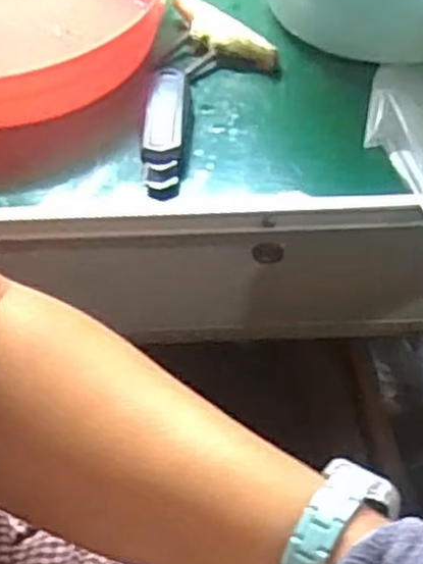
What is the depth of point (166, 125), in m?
0.440
